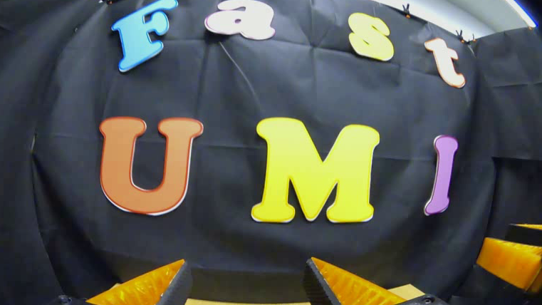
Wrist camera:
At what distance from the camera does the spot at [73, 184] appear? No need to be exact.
19 inches

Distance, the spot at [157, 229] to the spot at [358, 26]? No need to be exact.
37 inches

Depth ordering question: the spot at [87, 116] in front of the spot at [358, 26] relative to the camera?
Yes

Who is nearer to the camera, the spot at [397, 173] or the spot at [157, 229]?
The spot at [157, 229]

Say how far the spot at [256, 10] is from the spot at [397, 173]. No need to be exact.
28 inches

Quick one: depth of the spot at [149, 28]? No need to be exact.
22 inches

